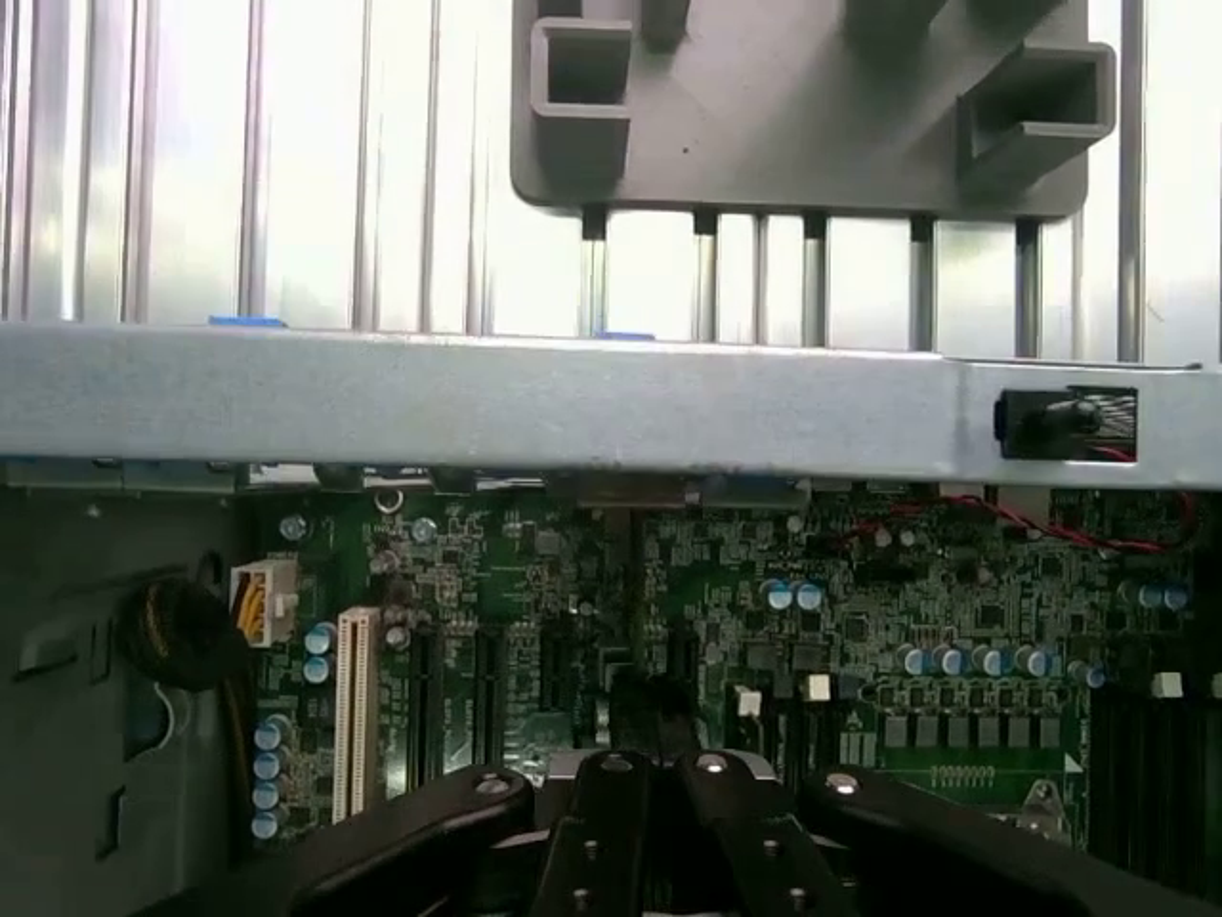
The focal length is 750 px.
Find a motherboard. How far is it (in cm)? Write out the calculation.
Location: (927, 640)
Edge pixels: (260, 665), (1158, 665)
Size in pixels = 1158 - 260 = 898 px
Physical size ≈ 29.3 cm
Depth = focal length × physical size / size in pixels = 750 × 29.3 / 898 = 24.5 cm
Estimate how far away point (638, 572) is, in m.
0.243
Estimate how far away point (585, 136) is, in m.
0.233
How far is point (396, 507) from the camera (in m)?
0.239
